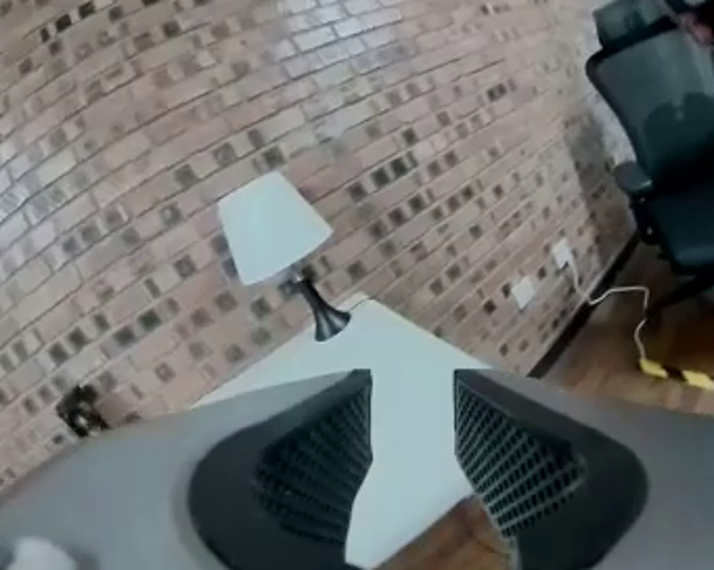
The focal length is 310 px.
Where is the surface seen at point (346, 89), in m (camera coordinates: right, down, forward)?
(-0.040, -0.506, 0.726)

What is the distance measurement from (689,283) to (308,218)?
1.35 m

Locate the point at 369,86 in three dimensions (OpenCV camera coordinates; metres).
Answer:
(0.021, -0.528, 0.741)

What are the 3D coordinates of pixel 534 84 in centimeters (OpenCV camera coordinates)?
(66.2, -74.0, 91.2)

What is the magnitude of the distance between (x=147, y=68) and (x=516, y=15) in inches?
49.65

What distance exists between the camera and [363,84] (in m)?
0.73

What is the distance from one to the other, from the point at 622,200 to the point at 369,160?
4.376 feet

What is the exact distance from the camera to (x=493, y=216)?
3.060 feet

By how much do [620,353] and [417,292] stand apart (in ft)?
2.73

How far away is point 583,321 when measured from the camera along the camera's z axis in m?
1.15

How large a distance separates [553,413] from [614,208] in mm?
1632

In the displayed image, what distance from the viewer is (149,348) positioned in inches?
27.56

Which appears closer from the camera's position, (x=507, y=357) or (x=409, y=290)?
(x=409, y=290)

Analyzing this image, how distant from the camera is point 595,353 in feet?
3.35

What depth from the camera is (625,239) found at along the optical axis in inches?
48.22

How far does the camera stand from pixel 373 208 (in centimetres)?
80.9

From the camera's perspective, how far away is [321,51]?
0.69 meters

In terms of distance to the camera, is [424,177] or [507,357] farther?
[507,357]

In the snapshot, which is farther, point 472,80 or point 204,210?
point 472,80

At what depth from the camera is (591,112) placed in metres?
1.03

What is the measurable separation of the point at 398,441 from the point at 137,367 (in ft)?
2.15
